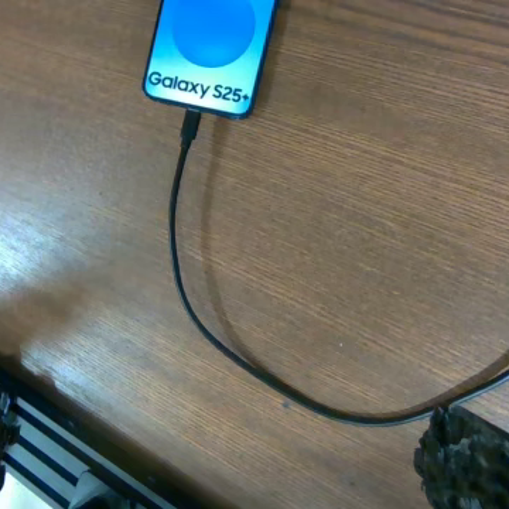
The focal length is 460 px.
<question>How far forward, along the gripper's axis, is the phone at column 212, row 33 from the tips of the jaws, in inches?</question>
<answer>10.2 inches or so.</answer>
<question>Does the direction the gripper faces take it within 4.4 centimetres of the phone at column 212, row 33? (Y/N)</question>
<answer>N</answer>
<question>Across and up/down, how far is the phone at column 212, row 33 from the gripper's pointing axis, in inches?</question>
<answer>You'd move 0.2 inches left and 3.1 inches up.</answer>
